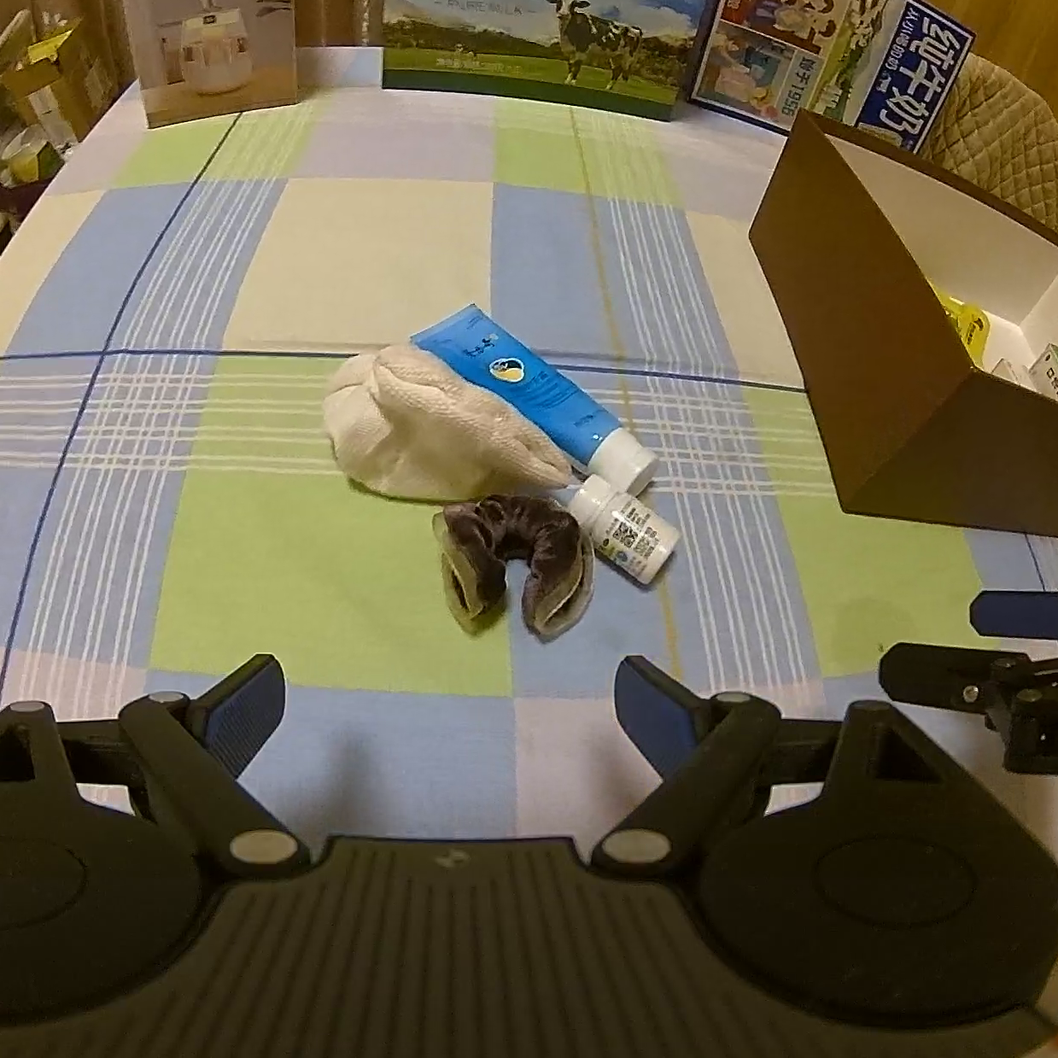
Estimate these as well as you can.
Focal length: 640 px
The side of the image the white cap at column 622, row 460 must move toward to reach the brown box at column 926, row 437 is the right.
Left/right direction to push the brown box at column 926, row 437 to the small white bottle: left.
